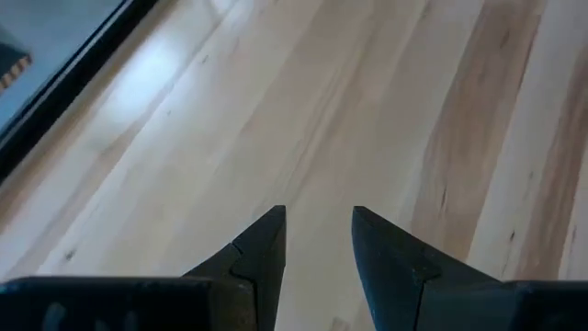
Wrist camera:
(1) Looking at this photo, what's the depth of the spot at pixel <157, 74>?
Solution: It's 11 inches away.
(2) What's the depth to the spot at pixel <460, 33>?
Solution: Somewhere near 10 inches.
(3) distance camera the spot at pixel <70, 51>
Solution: I'd say 12 inches.
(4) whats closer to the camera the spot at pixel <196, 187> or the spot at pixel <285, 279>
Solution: That's the spot at pixel <285, 279>.
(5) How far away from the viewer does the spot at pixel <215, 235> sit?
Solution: Estimated at 8 inches.
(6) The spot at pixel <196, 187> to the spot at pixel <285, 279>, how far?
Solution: They're about 4 inches apart.
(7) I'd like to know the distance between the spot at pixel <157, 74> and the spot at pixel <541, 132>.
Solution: About 13 inches.
